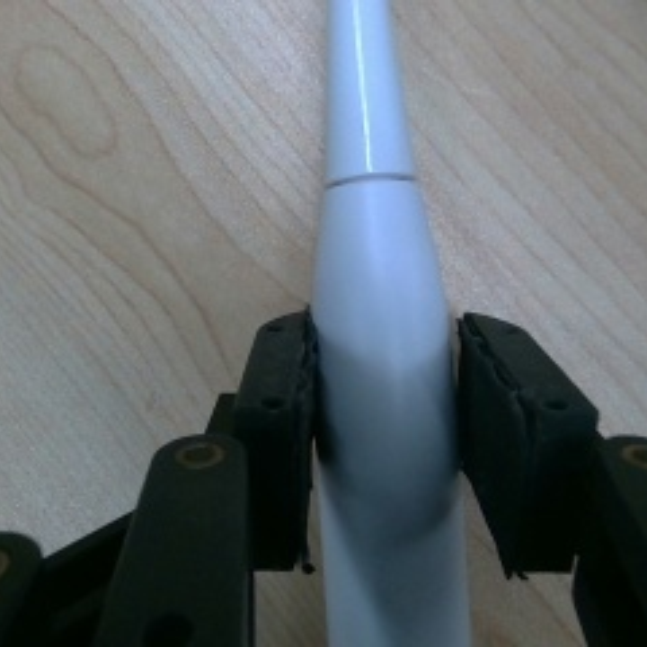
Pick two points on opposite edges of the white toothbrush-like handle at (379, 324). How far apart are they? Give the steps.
Physical size ~ 2.0 cm
Endpoints: (315, 328), (447, 320)
Size in the image = sqrt((447 - 315)**2 + (328 - 320)**2) = 132 px
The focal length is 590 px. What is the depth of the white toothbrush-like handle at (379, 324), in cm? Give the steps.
Depth = focal length * physical size / size in the image = 590 * 2.0 / 132 = 8.9 cm
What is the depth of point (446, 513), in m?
0.09
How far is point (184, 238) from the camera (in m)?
0.11
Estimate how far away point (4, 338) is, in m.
0.11
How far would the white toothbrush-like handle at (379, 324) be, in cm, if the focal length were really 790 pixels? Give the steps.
Depth = focal length * physical size / size in the image = 790 * 2.0 / 132 = 12.0 cm
